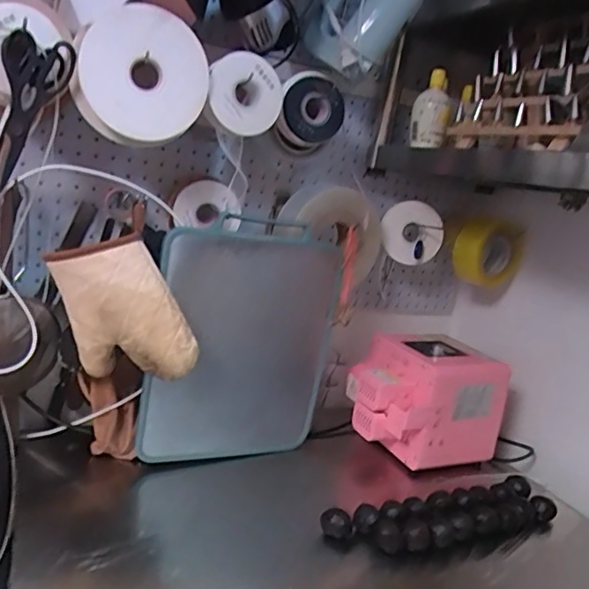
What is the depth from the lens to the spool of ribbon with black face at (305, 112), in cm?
82.5
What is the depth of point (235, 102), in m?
0.734
